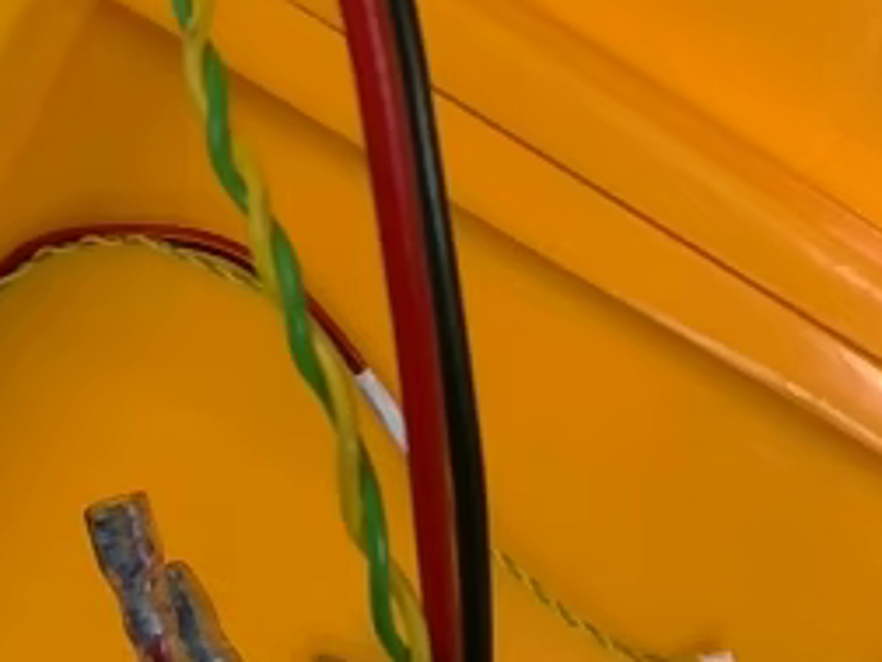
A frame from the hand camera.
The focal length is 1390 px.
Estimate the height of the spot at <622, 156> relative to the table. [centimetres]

around 7 centimetres

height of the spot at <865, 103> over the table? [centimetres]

around 0 centimetres

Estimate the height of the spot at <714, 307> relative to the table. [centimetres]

around 7 centimetres

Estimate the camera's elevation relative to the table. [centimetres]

around 30 centimetres

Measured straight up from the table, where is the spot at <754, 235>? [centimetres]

around 7 centimetres

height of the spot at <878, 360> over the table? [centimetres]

around 7 centimetres

